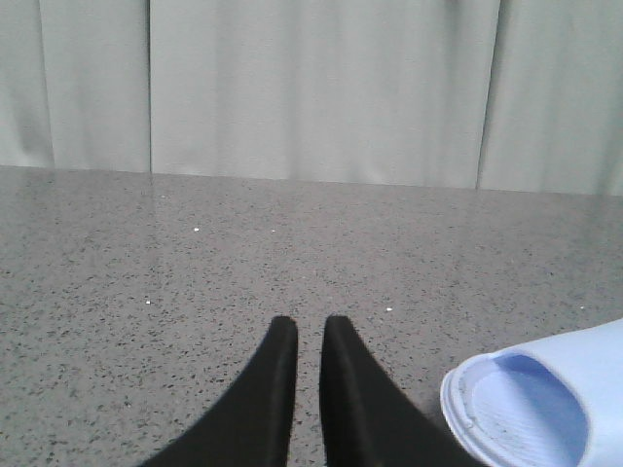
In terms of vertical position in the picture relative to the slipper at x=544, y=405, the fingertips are further up.
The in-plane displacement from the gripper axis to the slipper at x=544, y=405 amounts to 11.2 cm to the right and 9.4 cm down.
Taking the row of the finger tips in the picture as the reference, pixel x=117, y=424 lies below it.
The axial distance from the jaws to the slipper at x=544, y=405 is 8.5 cm.
